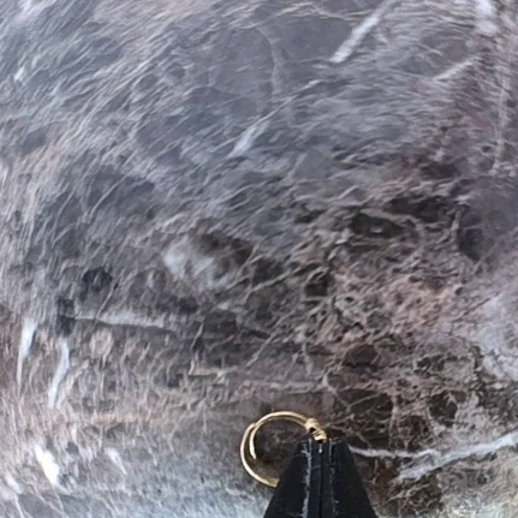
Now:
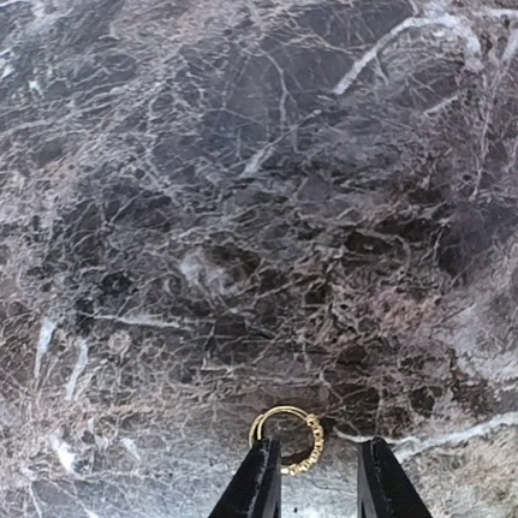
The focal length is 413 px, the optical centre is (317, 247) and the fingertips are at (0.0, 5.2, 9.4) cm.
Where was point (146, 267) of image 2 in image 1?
[127, 261]
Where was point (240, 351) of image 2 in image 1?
[232, 353]
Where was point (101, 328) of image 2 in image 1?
[82, 329]
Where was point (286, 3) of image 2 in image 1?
out of view
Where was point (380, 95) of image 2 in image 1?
[384, 62]
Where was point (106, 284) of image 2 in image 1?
[86, 280]
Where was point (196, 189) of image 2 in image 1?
[181, 172]
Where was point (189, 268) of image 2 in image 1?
[174, 260]
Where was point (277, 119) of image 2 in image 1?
[269, 92]
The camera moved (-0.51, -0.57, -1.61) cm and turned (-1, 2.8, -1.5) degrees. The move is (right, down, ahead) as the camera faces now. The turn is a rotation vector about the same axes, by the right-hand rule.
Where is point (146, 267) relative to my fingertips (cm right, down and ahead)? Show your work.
In image 1: (127, 261)
Lens distortion: large, but it has little effect on this depth
With the camera's turn undone = (127, 261) rotated by (1, -2.8, 1.5) degrees = (102, 249)
Parallax in x = 102 − 146 = -44 px
Pixels from centre = 102 − 317 = -215 px
Depth = (focal length × move right − pixels from centre × move ahead) / parallax = (413 × (-0.51) − (-215) × (-1.61)) / (-44) = (-210.63 − 346.15) / (-44) = -556.78 / (-44) = 12.7 cm
Right of the camera ≈ -5.6 cm
Down from the camera ≈ 0.7 cm
Offset = (right, down, depth) − fingertips = (-5.6, 0.7, 12.7) − (0.0, 5.2, 9.4) = (-5.6, -4.5, 3.3) cm
Between the fingers? no
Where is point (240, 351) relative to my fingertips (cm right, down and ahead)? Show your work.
In image 1: (232, 353)
Lens distortion: small
With the camera's turn undone = (232, 353) rotated by (1, -2.8, 1.5) degrees = (208, 344)
Parallax in x = 208 − 240 = -32 px
Pixels from centre = 208 − 317 = -109 px
Depth = (focal length × move right − pixels from centre × move ahead) / parallax = (413 × (-0.51) − (-109) × (-1.61)) / (-32) = (-210.63 − 175.49) / (-32) = -386.12 / (-32) = 12.1 cm
Right of the camera ≈ -2.3 cm
Down from the camera ≈ 3.2 cm
Offset = (right, down, depth) − fingertips = (-2.3, 3.2, 12.1) − (0.0, 5.2, 9.4) = (-2.3, -2.0, 2.7) cm
Between the fingers? no
